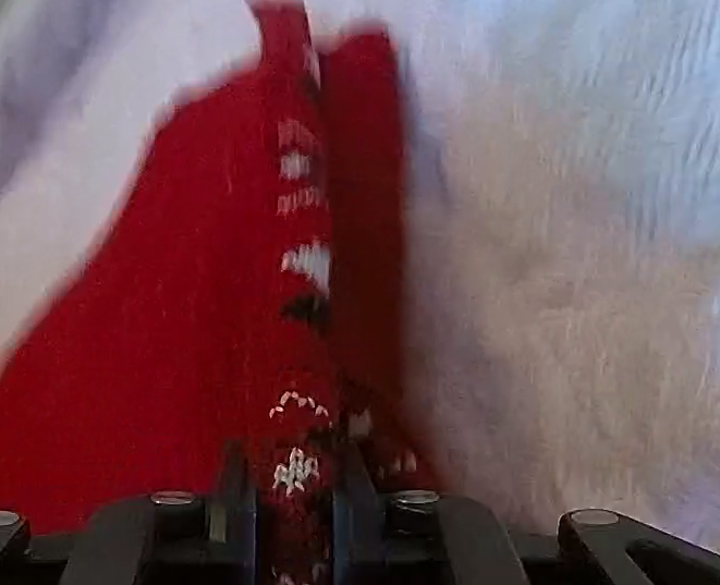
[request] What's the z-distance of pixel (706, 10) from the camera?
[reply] about 23.4cm
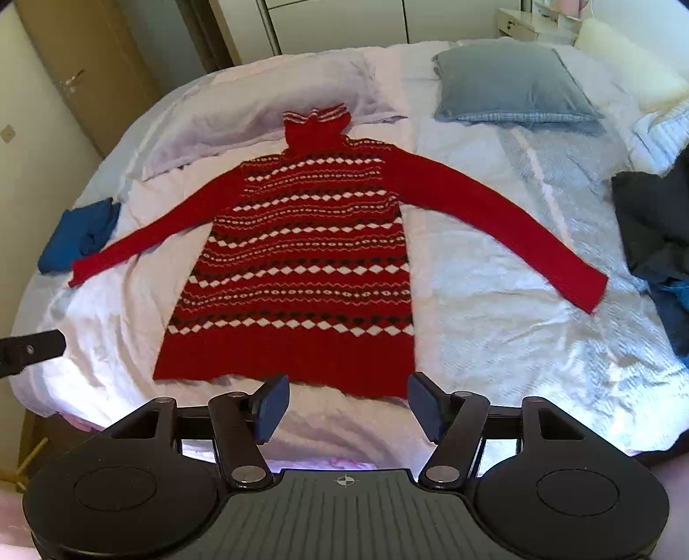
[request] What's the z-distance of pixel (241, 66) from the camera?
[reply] about 120.3cm
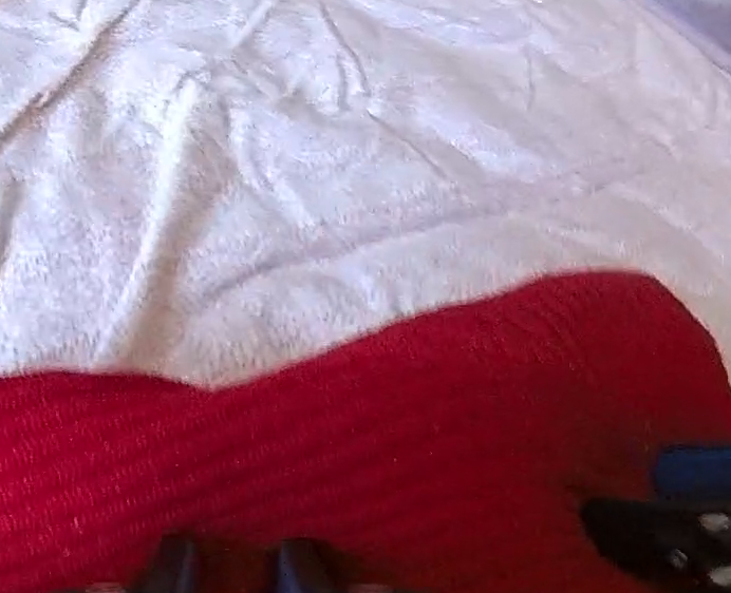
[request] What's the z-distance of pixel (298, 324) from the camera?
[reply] about 25.7cm
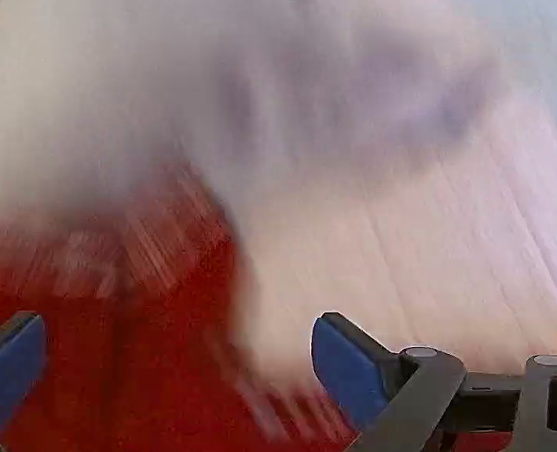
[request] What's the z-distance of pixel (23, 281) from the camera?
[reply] about 31.9cm
